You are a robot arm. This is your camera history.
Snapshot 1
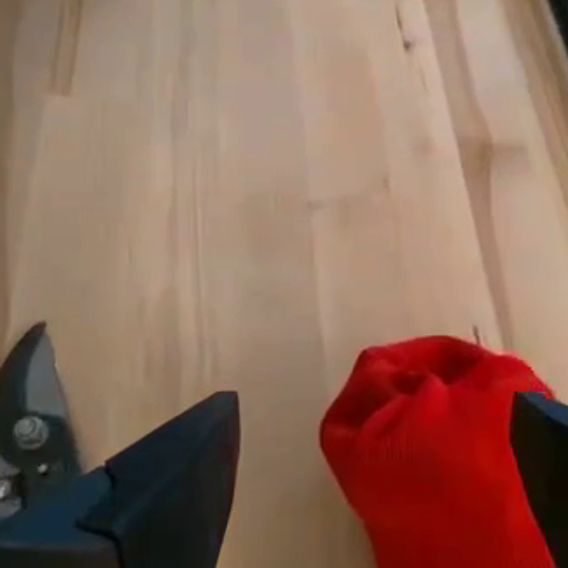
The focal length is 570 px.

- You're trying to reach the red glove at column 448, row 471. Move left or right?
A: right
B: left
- A
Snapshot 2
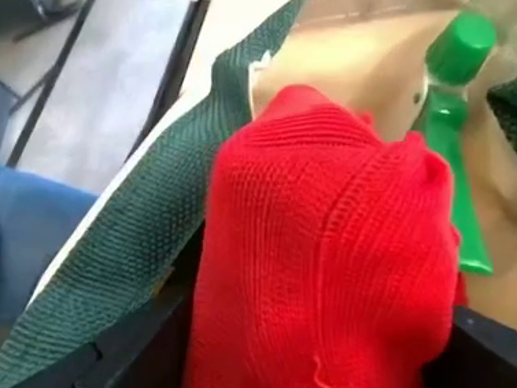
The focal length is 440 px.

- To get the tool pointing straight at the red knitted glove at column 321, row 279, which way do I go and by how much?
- 0mm to the right, then 19mm up.
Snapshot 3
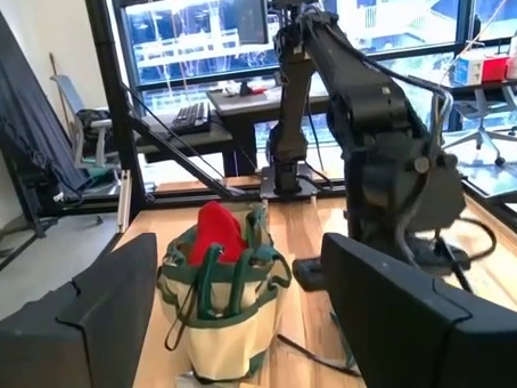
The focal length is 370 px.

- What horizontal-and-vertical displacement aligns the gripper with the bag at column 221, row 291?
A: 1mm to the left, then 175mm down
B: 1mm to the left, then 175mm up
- A
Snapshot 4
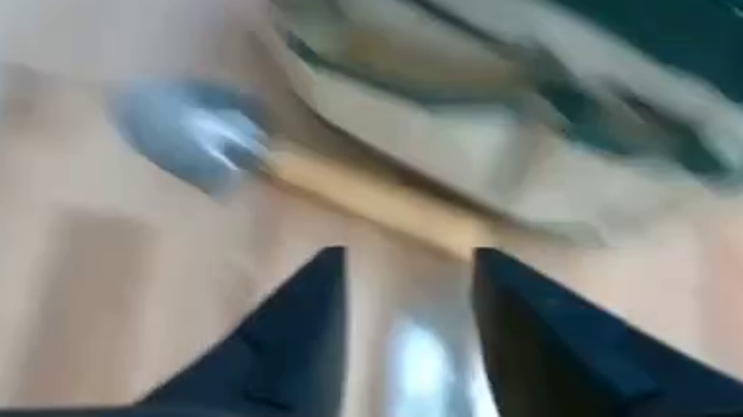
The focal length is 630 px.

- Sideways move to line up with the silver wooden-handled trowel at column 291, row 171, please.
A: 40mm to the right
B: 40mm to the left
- B
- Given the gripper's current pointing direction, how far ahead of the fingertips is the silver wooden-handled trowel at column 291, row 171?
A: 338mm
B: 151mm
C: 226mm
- B
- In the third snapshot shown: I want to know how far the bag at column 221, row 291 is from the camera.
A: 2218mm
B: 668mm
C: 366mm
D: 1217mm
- C
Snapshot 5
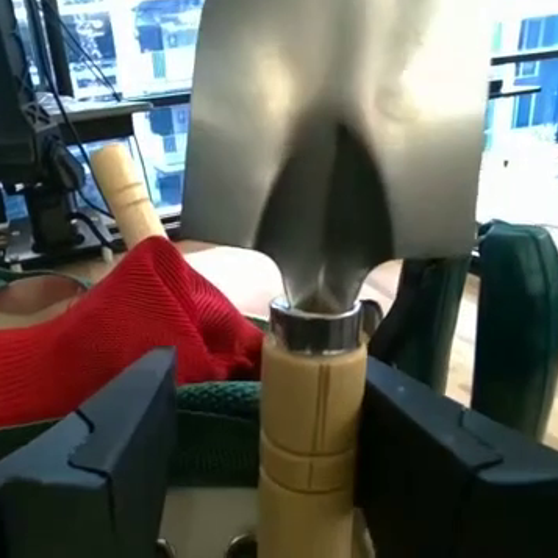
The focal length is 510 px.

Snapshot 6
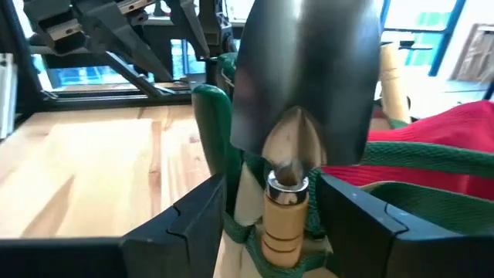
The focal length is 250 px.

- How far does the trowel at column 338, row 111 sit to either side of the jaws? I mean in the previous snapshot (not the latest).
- 8mm to the right.
